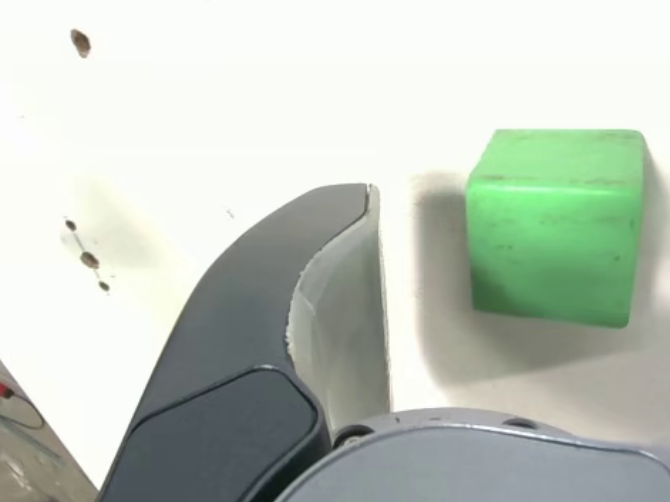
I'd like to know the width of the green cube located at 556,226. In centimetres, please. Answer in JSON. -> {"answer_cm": 3.9}
